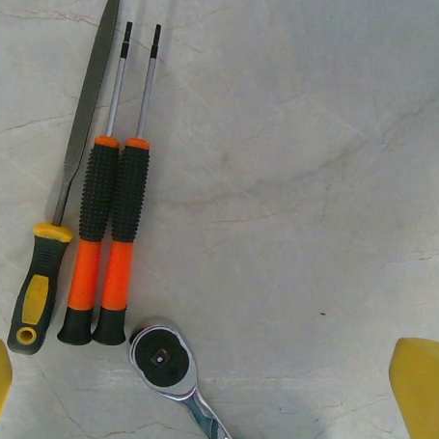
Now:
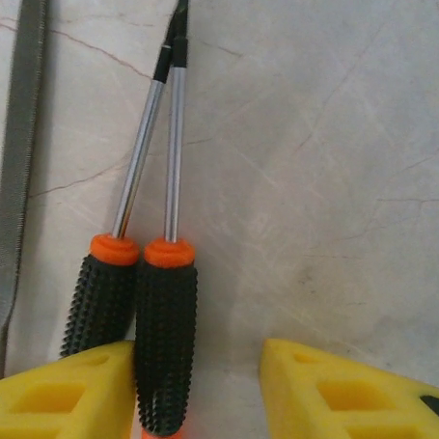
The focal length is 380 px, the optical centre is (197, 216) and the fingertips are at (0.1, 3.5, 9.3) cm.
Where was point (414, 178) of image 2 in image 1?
[270, 113]
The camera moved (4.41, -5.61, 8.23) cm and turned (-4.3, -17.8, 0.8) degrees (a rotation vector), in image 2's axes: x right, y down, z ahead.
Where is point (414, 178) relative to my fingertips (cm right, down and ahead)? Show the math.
In image 1: (270, 113)
Lens distortion: small
With the camera's turn undone = (270, 113) rotated by (4.3, 17.8, -0.8) degrees = (407, 65)
Disparity in y = 65 − 178 = -113 px
Pixels from centre = 65 − 216 = -151 px
Depth = (focal length × move down − pixels from centre × move ahead) / disparity = (380 × (-5.61) − (-151) × 8.23) / (-113) = (-2131.8 − (-1242.73)) / (-113) = -889.07 / (-113) = 7.9 cm
Right of the camera = (x − centre x) × depth / focal length = (414 − 197) × 7.9 / 380 = 4.5 cm
Down from the camera = (y − centre y) × depth / focal length = (178 − 216) × 7.9 / 380 = -0.8 cm
From the fingertips = (right, down, depth) − fingertips = (4.5, -0.8, 7.9) − (0.1, 3.5, 9.3) = (4.4, -4.3, -1.4) cm
Would closing now pinch that exact spot? no
